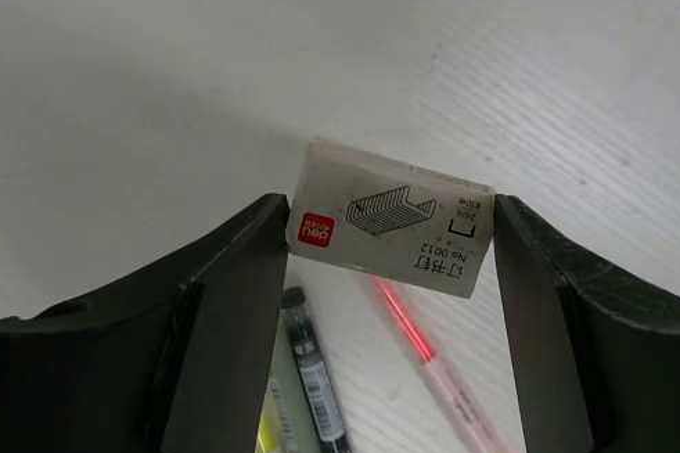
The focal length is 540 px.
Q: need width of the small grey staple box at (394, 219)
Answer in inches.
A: Around 1.2 inches, I'd say.
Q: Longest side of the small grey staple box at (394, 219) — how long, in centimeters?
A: close to 5.2 centimeters
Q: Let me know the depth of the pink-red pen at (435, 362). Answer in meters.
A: It's about 0.210 meters away.
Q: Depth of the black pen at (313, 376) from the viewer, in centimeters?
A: It's roughly 19.7 centimeters from the lens.
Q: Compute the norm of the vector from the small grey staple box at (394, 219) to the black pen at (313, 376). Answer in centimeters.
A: Roughly 9.1 centimeters.
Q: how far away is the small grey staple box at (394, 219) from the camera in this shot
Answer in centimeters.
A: It's roughly 14.0 centimeters from the lens.
